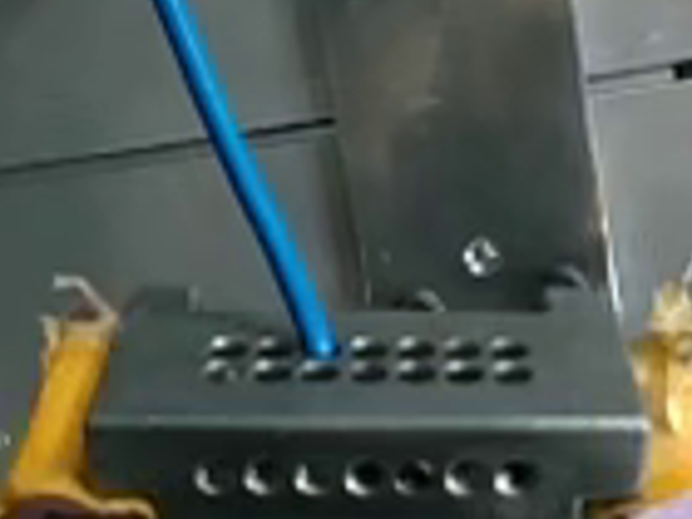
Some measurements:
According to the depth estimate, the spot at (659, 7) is 29.1 centimeters from the camera.
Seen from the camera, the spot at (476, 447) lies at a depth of 11.3 centimeters.
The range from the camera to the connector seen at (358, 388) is 11.7 centimeters.
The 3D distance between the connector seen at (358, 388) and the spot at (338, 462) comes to 0.7 centimeters.
